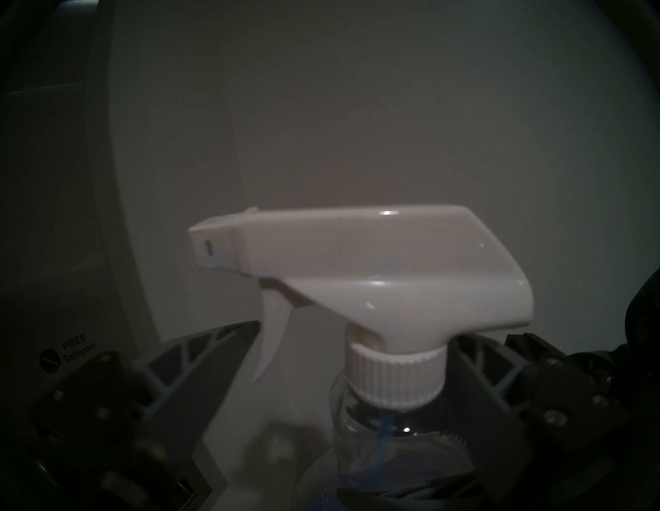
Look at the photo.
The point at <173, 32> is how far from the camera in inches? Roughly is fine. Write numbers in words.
ten inches

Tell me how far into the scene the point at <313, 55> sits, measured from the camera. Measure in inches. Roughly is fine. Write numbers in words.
thirteen inches

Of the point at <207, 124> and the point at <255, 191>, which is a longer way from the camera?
the point at <255, 191>

